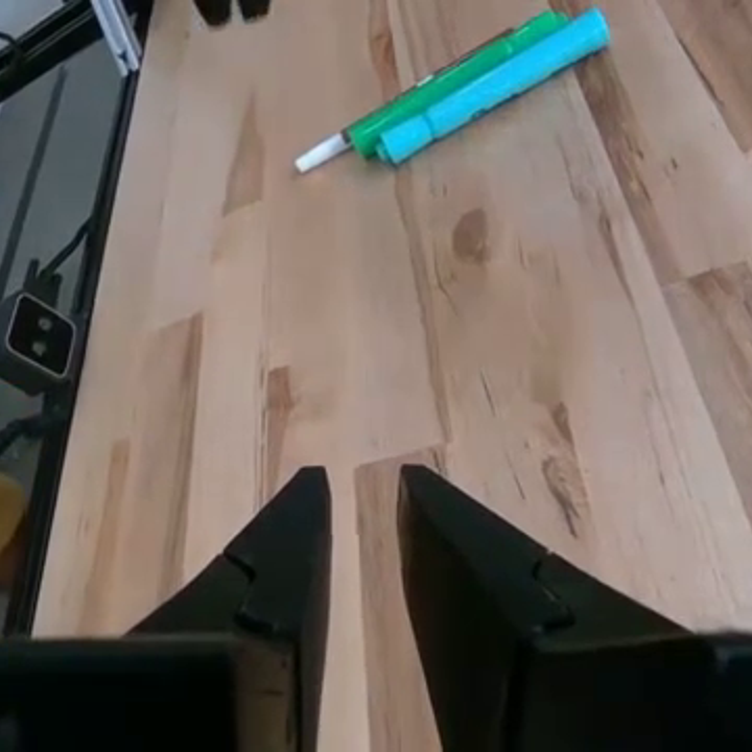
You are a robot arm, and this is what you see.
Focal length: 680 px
Operator: How much farther forward along the gripper's axis is the green marker seen at x=360, y=136 than the fingertips in inches?
Robot: 11.7
Operator: Euclidean distance, fingertips → the teal marker seen at x=581, y=38 in inches?
Robot: 12.0
Operator: Robot, how far up or down in your own frame do you need to shift to line up with the green marker seen at x=360, y=136 in inches? Count down as positive.
Robot: -1.9
